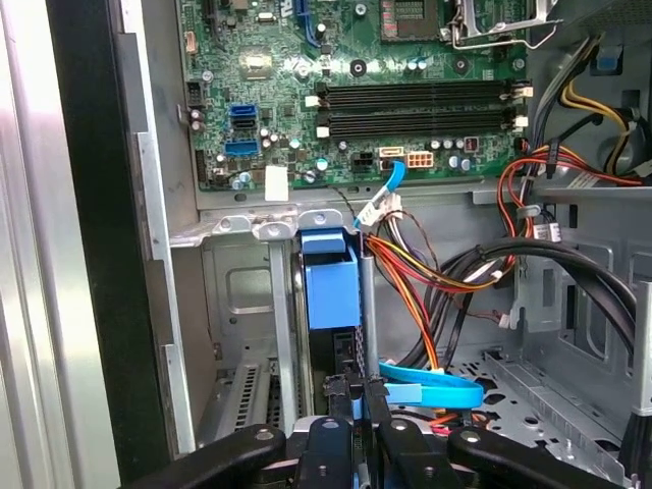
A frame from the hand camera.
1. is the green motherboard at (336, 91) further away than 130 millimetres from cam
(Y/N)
Y
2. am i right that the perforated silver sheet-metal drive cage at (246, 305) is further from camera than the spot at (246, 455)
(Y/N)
Y
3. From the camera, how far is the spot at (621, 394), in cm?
23.3 centimetres
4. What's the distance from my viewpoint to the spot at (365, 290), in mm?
176 millimetres
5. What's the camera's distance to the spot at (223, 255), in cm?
31.7 centimetres
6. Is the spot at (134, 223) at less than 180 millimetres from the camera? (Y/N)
Y
